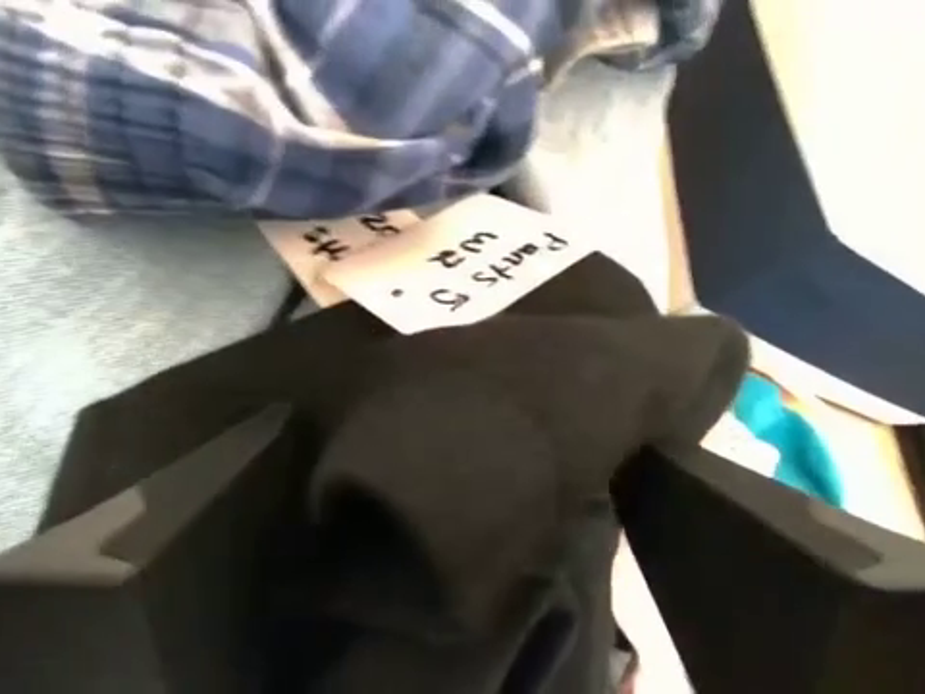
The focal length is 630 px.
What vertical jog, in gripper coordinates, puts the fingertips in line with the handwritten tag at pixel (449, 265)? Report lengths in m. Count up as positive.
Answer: 0.03
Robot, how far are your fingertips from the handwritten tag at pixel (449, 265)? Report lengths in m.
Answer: 0.04
